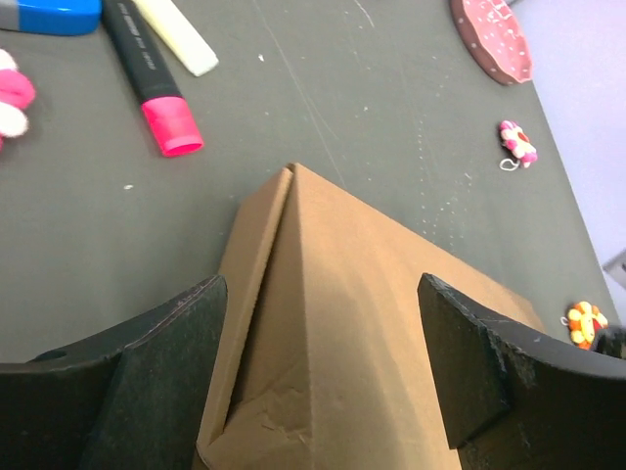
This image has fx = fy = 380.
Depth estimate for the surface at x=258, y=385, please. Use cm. 15.5 centimeters.
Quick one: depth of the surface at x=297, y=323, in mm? 156 millimeters.
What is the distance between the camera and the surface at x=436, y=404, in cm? 17.4 centimeters.
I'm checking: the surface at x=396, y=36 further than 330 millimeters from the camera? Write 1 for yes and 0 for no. 1
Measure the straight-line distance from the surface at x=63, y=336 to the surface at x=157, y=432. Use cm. 12.3 centimeters.
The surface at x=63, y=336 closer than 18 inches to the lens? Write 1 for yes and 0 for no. 1
